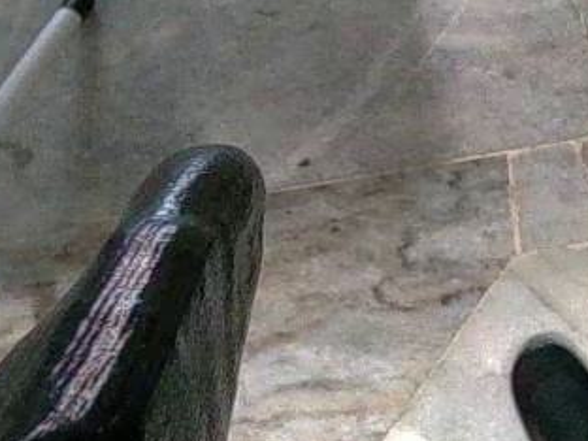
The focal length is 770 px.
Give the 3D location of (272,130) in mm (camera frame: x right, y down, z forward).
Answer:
(-20, -85, 744)

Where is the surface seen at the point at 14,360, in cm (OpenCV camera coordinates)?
(-2.2, 1.1, 6.6)

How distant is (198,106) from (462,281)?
1.013 ft

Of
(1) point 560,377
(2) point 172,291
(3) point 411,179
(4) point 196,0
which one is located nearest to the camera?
(2) point 172,291

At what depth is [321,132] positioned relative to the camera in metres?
0.73

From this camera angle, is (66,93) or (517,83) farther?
(66,93)

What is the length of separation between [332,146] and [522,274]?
21.0cm

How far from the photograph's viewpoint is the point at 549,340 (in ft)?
2.10

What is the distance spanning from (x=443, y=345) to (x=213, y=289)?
0.62m

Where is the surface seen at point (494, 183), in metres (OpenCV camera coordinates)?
(0.177, -0.031, 0.668)

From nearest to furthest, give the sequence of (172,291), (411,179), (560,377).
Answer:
(172,291) → (560,377) → (411,179)

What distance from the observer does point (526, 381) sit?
639 mm

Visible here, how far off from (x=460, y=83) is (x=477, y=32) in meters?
0.05

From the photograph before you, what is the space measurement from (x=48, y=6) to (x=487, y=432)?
61.5cm

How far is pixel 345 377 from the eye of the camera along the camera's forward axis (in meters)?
0.70

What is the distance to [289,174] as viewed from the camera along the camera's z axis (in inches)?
28.89

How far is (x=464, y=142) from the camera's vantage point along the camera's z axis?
681 millimetres

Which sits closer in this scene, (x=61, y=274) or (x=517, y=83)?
(x=517, y=83)

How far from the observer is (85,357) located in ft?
0.21

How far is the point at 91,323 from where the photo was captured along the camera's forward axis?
0.215ft

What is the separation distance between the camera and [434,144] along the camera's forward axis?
2.265 feet

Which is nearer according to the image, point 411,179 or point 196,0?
point 411,179

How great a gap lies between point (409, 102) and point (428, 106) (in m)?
0.02
